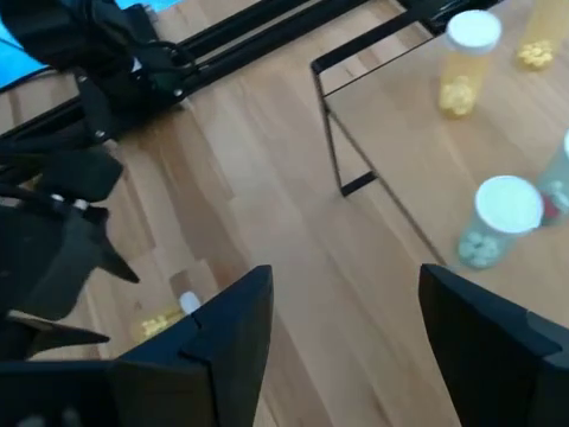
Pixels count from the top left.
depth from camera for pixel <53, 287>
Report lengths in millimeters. roughly 218 millimetres
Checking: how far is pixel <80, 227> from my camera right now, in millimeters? roughly 219 millimetres
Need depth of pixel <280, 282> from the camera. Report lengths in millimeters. roughly 375 millimetres
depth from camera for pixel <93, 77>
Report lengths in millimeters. roughly 459 millimetres
